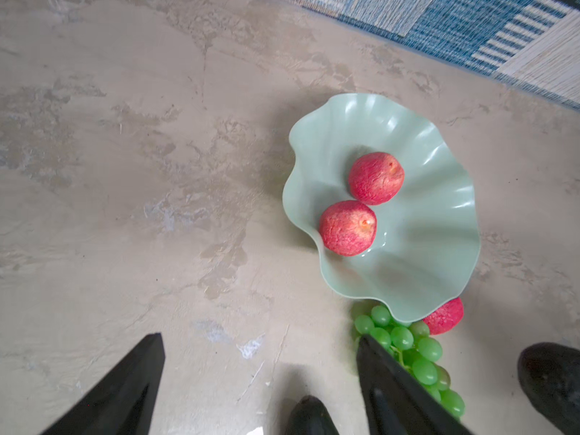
Query: Range to the surface at 532,143?
Result: approximately 49.5cm
Query: Which is closer to where the photo was taken from, the surface at 417,70 or the surface at 133,260?
Result: the surface at 133,260
Query: Range to the surface at 417,314?
Result: approximately 24.5cm
Query: Identify whichever of the surface at 192,219 and the surface at 380,197 lies farther from the camera.
Result: the surface at 380,197
Query: how far away is the surface at 417,314 from the surface at 532,143
Result: approximately 45.3cm
Query: Report the depth value at the surface at 385,190.
Result: approximately 29.2cm
Query: Please estimate how far the surface at 380,197 lies from the surface at 192,219.
Result: approximately 21.3cm
